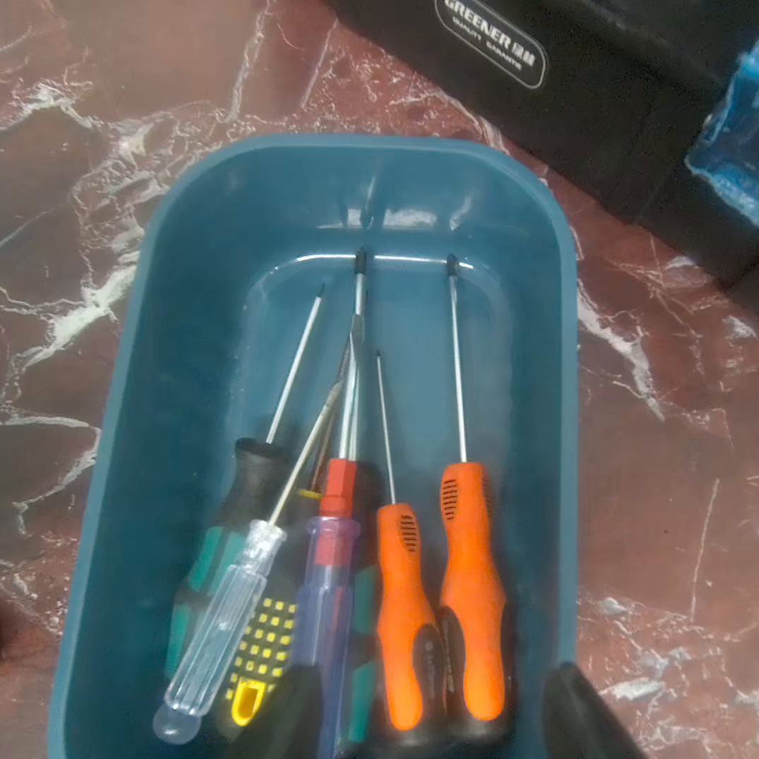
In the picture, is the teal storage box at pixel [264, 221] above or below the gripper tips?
above
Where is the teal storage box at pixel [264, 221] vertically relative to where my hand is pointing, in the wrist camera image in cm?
up by 7 cm
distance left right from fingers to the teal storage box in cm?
left by 8 cm
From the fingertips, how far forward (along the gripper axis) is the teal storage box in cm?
approx. 17 cm
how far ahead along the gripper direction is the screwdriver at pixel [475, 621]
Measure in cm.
approx. 7 cm
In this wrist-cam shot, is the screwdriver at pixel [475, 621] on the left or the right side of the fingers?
right
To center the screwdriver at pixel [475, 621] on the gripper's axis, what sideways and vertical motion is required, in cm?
right by 2 cm, then down by 6 cm
